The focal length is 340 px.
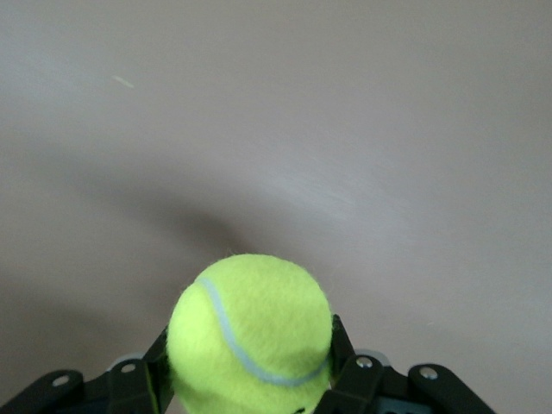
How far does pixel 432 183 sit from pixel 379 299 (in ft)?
0.36

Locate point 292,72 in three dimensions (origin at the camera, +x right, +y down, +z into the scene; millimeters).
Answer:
(12, -114, 280)

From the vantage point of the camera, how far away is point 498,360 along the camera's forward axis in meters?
0.28

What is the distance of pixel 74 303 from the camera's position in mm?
282

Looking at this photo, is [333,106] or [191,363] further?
[333,106]

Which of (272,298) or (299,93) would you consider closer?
(272,298)

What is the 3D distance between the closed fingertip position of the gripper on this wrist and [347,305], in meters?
0.14

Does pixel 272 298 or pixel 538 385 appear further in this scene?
pixel 538 385

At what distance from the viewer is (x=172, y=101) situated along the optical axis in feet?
0.92

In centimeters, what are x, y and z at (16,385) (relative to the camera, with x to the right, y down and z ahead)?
(-22.3, 15.1, 28.3)

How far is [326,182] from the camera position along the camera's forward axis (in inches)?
11.08

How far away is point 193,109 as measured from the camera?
0.28 metres

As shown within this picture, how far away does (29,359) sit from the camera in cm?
28.2

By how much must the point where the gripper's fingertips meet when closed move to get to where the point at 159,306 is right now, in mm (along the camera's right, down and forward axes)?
(-90, 24, 119)

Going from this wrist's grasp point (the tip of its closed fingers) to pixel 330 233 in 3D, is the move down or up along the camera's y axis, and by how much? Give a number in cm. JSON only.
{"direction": "up", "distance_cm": 3.9}

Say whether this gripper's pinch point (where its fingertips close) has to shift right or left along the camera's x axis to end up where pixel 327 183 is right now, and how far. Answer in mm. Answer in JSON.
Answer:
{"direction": "right", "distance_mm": 52}

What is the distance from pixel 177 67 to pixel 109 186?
116 mm

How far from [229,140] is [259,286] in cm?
18.1

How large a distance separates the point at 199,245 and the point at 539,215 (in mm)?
291

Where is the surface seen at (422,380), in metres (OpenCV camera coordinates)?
(0.044, 0.053, 0.101)

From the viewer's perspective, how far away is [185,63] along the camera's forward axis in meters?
0.28

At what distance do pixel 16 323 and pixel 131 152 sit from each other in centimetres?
17.6

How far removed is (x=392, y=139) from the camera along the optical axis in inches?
11.07

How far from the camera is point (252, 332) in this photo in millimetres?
115

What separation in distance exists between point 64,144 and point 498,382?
0.42 metres
